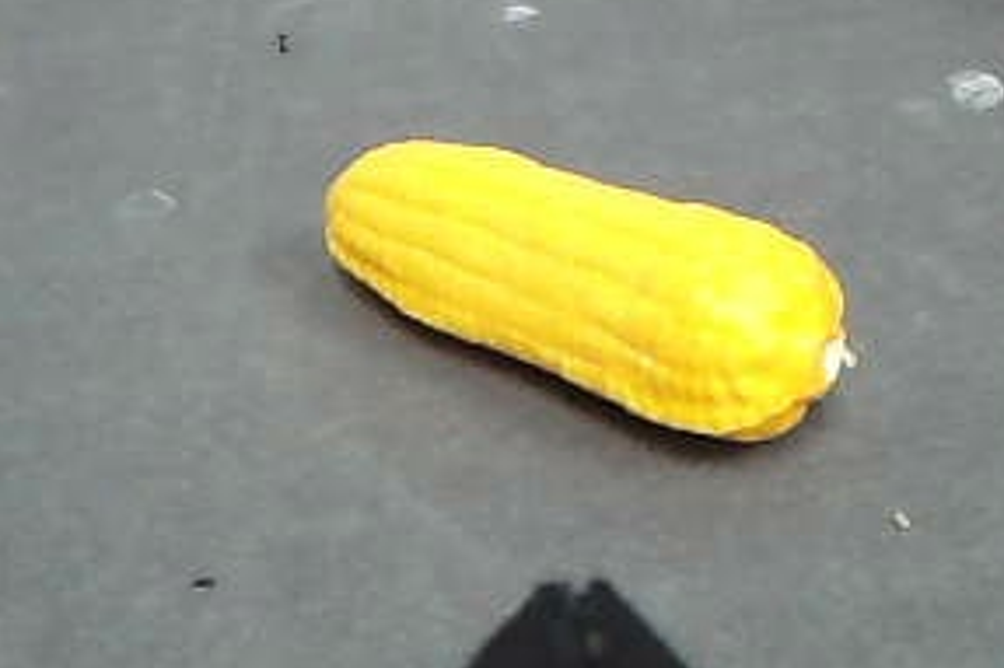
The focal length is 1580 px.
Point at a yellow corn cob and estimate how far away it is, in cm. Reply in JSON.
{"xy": [690, 313], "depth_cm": 30.3}
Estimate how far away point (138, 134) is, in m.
0.452
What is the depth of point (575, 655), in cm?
11.3
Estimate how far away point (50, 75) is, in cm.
48.6
